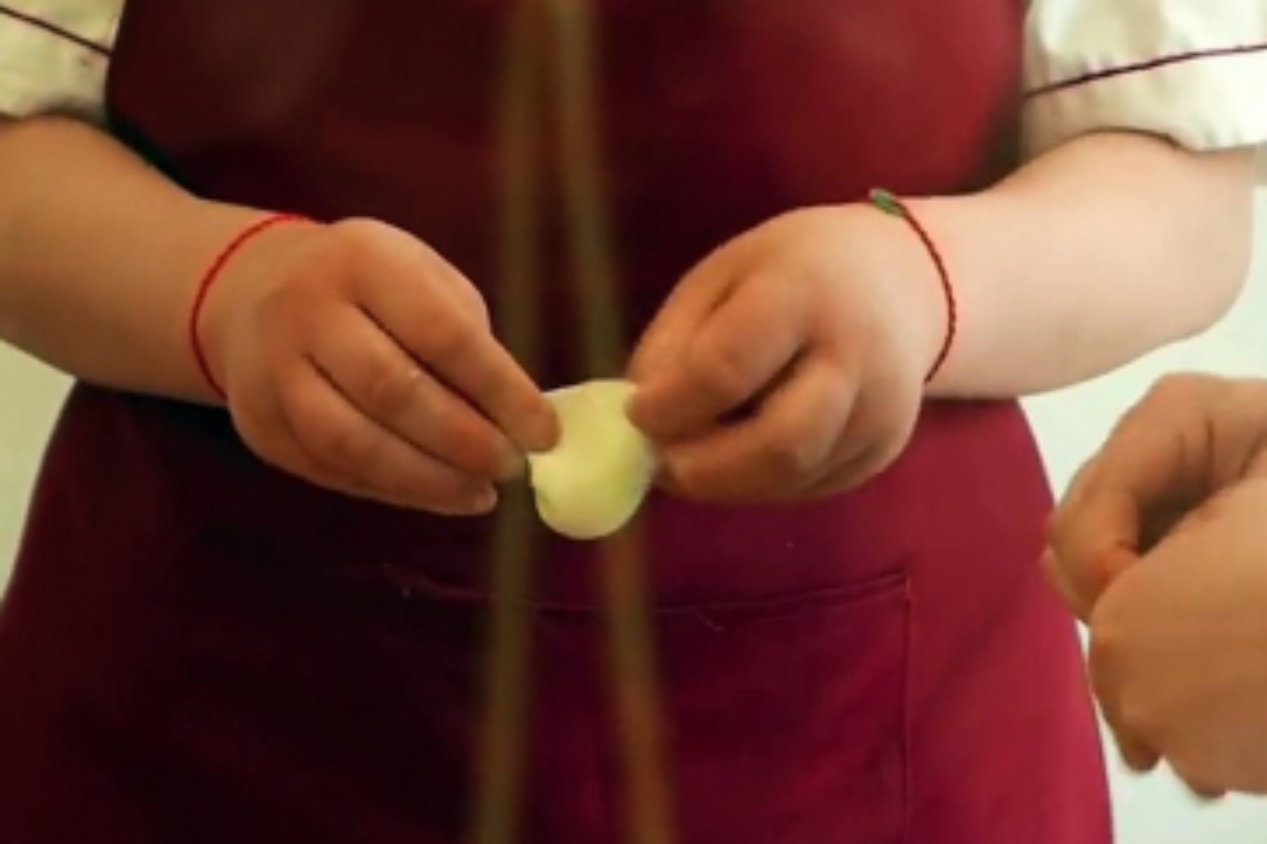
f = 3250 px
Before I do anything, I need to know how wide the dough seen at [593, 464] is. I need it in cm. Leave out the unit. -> 4.6
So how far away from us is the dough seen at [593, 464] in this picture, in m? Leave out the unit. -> 1.217
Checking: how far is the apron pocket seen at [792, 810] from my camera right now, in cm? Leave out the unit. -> 132.7
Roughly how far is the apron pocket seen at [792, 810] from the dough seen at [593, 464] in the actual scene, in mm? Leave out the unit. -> 191
